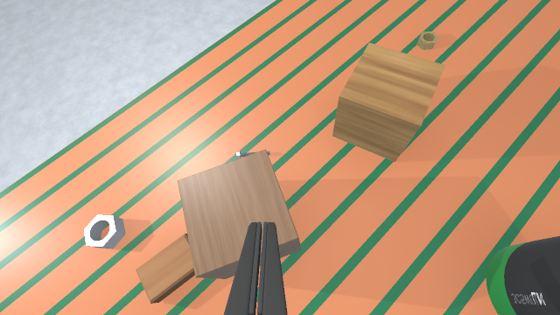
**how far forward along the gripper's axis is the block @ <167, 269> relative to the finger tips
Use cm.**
2.0

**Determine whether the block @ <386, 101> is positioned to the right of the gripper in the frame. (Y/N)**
Y

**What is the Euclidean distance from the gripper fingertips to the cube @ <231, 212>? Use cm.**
3.3

